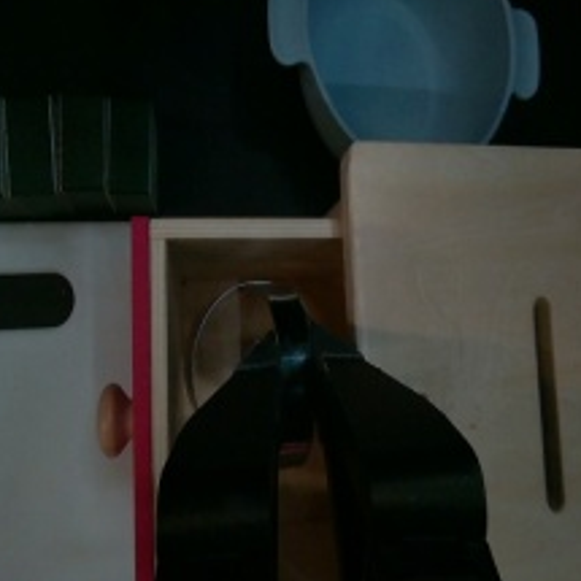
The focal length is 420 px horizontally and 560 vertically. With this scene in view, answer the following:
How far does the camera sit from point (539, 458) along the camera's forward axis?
0.170 meters

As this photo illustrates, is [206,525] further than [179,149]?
No

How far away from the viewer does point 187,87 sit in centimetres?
27.5

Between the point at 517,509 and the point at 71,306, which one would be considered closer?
the point at 517,509

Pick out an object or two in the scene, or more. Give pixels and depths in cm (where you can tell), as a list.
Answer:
- round metal cutter [247, 336]
- wooden box [482, 282]: 17.3 cm

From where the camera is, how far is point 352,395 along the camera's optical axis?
0.309 ft

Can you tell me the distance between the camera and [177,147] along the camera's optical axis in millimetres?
269

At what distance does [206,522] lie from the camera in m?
0.069

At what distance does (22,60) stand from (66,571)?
23.0 centimetres

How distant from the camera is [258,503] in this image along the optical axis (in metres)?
0.069

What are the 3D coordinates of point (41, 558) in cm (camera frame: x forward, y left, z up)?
(22.5, 13.9, -11.2)

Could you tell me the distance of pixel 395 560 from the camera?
0.069 meters

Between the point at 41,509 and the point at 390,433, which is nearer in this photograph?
the point at 390,433

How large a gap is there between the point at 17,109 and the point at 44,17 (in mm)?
67

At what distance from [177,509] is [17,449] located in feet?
0.700

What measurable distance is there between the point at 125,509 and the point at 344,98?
242mm

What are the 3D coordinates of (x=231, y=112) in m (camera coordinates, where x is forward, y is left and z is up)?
(0.280, 0.039, 0.088)

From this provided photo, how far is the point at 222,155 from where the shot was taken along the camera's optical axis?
0.275 meters
